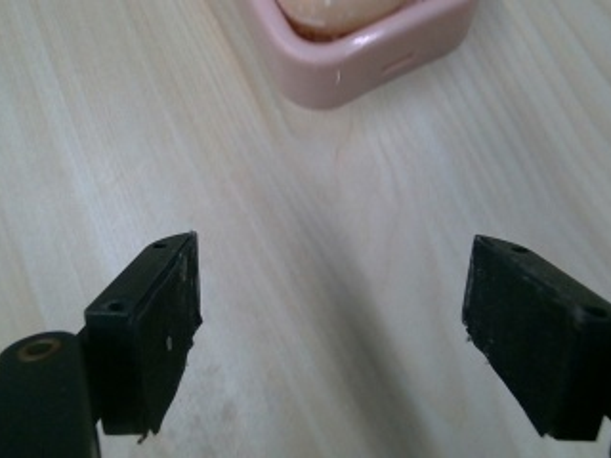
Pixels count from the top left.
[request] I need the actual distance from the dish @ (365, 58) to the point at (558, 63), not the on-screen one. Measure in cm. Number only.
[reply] 8.5
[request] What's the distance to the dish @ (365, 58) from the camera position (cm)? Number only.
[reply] 14.6
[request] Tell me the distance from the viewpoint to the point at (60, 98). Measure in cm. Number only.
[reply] 17.7
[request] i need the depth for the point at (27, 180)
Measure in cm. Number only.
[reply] 17.2
